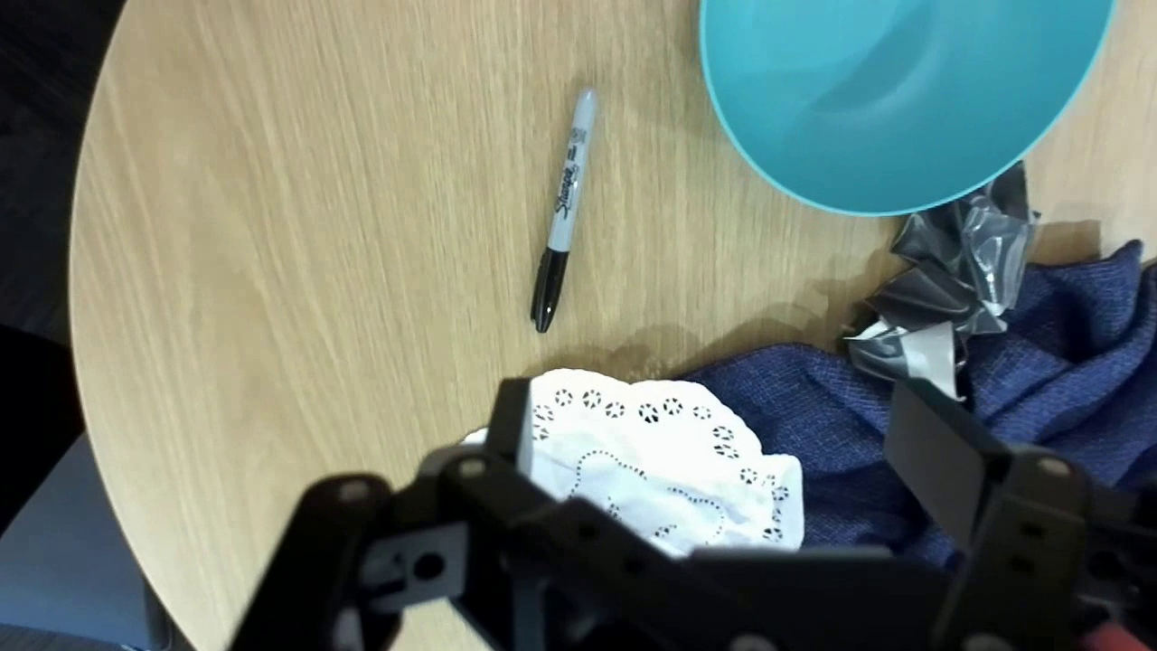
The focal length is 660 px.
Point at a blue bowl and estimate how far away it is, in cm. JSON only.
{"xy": [886, 98], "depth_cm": 34.9}
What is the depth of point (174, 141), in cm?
33.9
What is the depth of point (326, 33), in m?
0.33
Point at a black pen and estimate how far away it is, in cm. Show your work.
Location: (552, 265)
Edges: (538, 331), (591, 89)
Span in the image = sqrt((591 - 538)**2 + (331 - 89)**2) = 248 px
Real span ~ 13.5 cm
Distance from the camera = focal length * real span / span in the image = 660 * 13.5 / 248 = 35.9 cm
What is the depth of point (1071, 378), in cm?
37.7
